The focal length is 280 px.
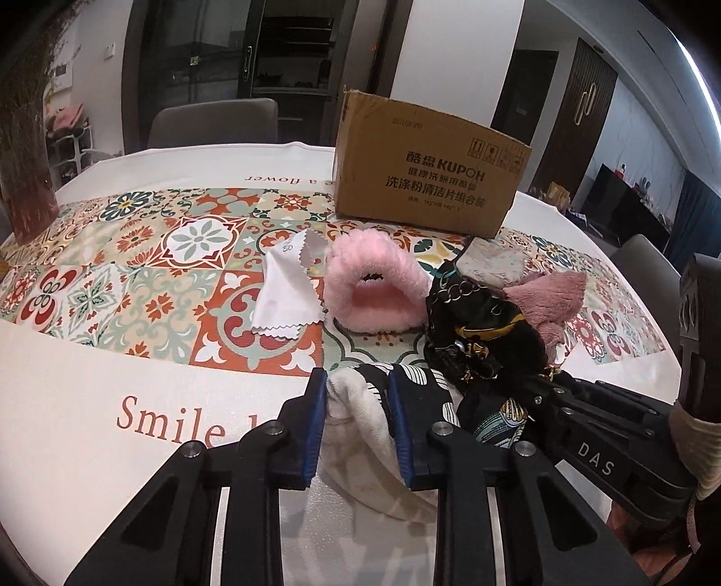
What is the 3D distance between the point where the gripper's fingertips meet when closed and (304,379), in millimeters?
54

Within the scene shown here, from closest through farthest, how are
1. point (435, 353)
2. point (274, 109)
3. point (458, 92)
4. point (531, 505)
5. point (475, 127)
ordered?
point (531, 505), point (435, 353), point (475, 127), point (274, 109), point (458, 92)

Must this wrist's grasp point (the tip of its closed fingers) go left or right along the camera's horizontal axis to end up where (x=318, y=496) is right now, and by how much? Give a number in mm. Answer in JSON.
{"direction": "left", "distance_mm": 20}

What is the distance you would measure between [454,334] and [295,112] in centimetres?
341.3

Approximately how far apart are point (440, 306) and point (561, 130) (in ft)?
9.604

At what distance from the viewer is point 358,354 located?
0.192m

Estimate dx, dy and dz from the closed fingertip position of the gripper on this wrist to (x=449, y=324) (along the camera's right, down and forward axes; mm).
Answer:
(59, -24, 39)

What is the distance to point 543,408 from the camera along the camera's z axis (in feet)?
0.355

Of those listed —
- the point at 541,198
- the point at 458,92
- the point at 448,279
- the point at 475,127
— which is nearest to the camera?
the point at 448,279

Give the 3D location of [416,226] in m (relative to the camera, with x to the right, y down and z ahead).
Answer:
(0.076, -0.103, 0.342)

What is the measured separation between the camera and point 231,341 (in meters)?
0.179

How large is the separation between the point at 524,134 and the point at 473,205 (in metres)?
3.133

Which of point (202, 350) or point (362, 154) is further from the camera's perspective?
point (362, 154)

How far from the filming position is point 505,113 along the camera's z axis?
250.6cm

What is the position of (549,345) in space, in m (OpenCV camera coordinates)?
(0.167, 0.033, 0.197)

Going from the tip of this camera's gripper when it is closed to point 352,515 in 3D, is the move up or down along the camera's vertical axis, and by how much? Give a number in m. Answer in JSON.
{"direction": "down", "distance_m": 0.075}

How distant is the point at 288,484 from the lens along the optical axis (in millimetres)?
63

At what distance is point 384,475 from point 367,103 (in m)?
0.303

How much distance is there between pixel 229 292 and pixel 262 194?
197mm

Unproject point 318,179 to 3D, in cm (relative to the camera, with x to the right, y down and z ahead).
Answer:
(-6.2, -20.5, 41.2)

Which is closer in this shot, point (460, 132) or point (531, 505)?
point (531, 505)

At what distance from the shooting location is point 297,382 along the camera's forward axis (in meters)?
0.169

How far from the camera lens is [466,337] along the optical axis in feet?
0.531

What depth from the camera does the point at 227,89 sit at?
104.1 centimetres

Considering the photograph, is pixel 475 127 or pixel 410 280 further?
pixel 475 127

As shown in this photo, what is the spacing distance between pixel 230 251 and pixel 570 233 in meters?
0.763

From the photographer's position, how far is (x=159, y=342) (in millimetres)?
164
